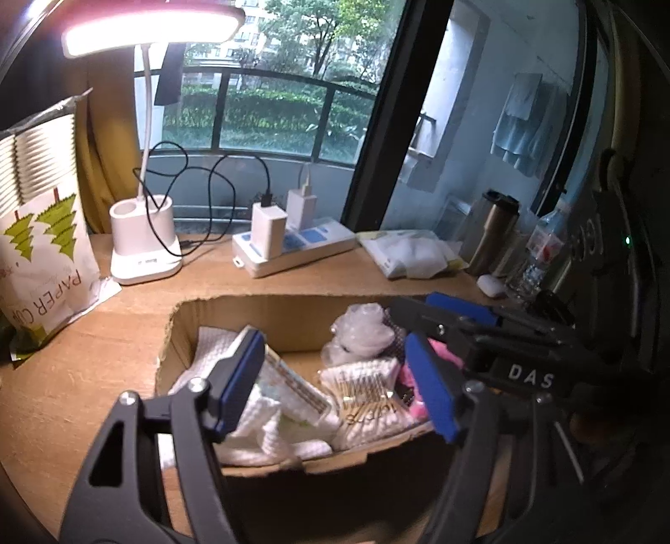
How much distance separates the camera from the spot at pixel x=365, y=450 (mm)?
119

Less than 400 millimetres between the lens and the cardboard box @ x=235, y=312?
Yes

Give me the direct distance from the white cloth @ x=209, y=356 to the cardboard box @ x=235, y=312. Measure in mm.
44

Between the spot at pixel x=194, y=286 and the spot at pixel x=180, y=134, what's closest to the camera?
spot at pixel x=194, y=286

